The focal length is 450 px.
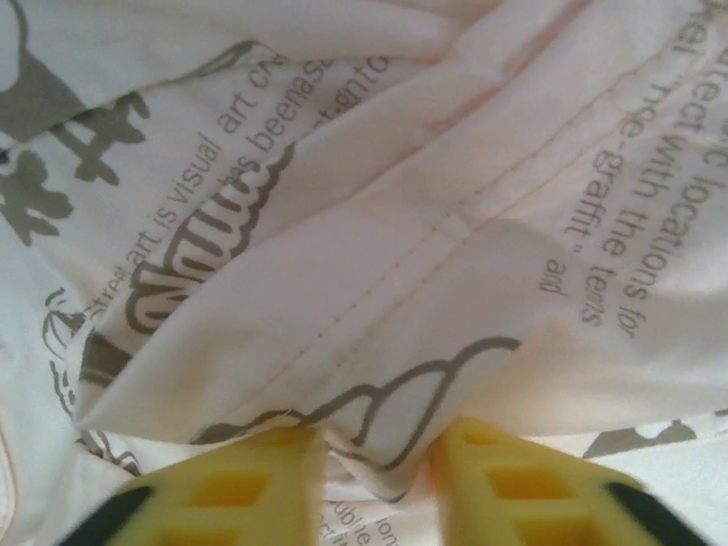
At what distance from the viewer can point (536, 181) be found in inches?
3.18

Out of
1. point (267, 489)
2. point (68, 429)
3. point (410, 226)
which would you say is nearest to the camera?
point (267, 489)

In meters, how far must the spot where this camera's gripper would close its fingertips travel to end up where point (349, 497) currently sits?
0.024

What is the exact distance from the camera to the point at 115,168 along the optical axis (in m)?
0.089

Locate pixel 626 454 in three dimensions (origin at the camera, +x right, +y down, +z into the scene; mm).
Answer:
(64, 45, 110)

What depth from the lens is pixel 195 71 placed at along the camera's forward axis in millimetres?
82

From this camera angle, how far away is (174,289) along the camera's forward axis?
94mm

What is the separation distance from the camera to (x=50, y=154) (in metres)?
0.088

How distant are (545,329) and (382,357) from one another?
0.032 metres

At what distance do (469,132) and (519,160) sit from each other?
0.034ft

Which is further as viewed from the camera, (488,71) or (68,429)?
(68,429)

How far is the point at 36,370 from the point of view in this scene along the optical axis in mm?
109

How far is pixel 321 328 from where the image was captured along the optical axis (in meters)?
0.085

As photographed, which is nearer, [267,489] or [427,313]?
[267,489]

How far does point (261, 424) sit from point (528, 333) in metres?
0.055

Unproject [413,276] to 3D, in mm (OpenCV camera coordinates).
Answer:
(8, 1, 86)

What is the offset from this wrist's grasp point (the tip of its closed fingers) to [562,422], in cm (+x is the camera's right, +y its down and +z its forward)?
(3.9, -0.4, 0.0)

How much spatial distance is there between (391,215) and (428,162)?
0.040 ft

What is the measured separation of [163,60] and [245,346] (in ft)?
0.181

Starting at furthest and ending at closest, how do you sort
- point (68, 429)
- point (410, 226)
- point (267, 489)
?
point (68, 429) > point (410, 226) > point (267, 489)

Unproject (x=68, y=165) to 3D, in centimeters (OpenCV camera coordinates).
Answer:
(-6.1, -2.2, 8.9)

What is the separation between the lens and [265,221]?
8.8 centimetres

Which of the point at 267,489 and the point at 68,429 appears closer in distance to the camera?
the point at 267,489

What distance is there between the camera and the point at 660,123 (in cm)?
8.0

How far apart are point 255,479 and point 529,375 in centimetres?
5.5

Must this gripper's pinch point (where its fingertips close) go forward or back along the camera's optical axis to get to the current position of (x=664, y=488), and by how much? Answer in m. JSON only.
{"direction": "forward", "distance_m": 0.026}

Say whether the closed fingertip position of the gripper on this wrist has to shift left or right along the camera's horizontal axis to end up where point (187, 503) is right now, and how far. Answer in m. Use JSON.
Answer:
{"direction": "left", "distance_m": 0.026}
